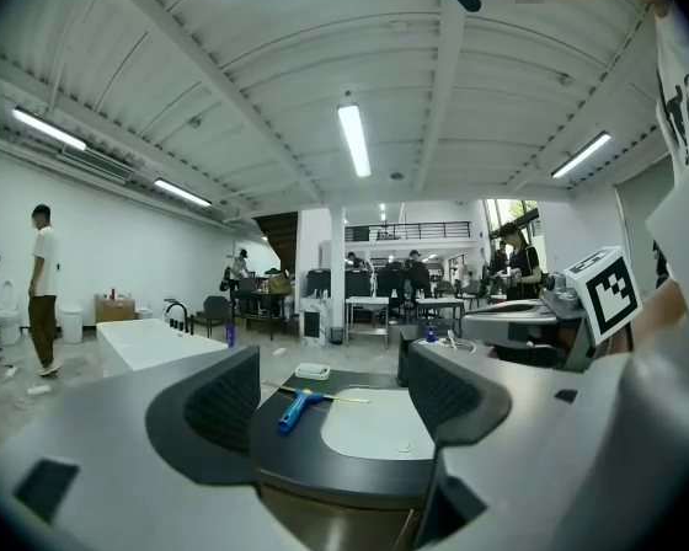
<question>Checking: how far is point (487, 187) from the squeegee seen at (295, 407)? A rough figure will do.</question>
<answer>Around 4.7 metres</answer>
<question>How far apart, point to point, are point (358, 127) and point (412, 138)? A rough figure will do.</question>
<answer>Around 1.0 metres</answer>
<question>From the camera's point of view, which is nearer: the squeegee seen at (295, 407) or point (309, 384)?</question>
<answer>The squeegee seen at (295, 407)</answer>
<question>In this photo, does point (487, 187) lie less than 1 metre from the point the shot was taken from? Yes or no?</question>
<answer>No</answer>
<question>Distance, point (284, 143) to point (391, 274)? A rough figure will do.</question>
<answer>Around 2.9 metres</answer>
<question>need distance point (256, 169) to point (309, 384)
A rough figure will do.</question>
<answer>Around 3.3 metres</answer>
